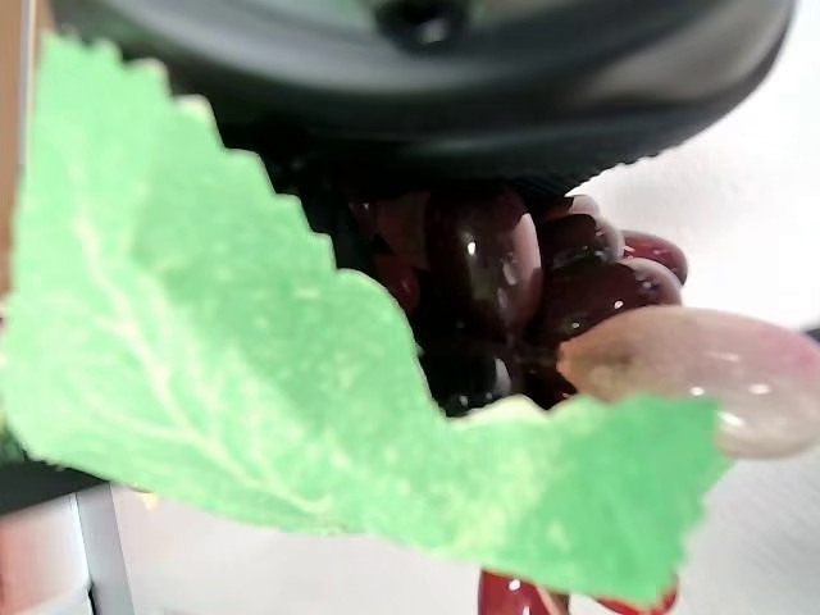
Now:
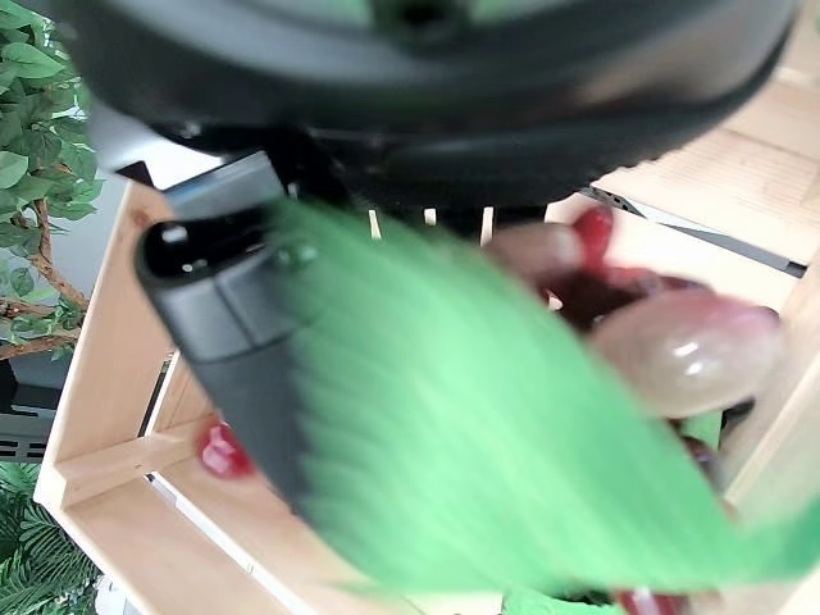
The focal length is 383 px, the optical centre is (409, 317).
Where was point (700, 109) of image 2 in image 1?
on the gripper
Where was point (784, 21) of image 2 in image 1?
on the gripper
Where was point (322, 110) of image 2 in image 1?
on the gripper
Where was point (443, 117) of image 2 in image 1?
on the gripper
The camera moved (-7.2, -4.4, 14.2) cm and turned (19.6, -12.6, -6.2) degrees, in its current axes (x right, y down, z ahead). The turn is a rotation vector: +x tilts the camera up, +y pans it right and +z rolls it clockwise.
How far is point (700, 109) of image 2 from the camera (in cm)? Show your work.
Match in image 1: it moves with the camera, so can't triangulate
Depth by eye ~ 4.7 cm
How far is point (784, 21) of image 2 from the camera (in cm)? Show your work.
Match in image 1: it moves with the camera, so can't triangulate
Depth by eye ~ 4.1 cm
